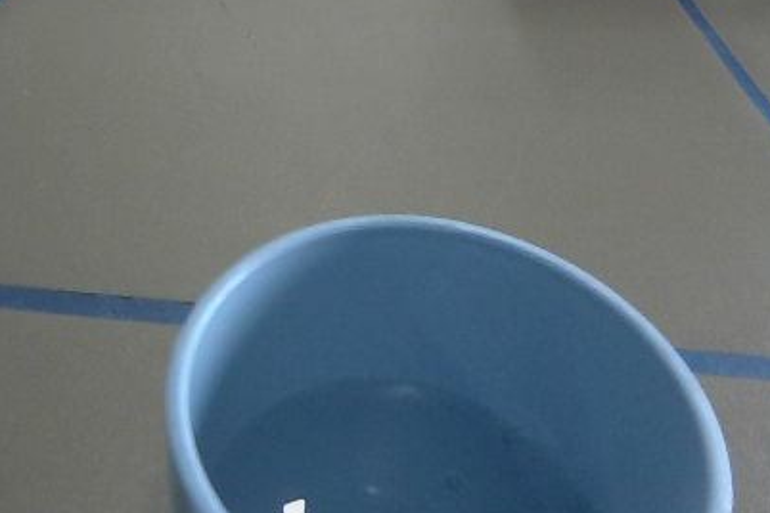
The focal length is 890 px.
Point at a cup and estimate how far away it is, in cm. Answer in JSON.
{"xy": [416, 402], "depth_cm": 17.5}
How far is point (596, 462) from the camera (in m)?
0.150
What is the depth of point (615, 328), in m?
0.144
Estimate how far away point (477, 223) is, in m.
0.339
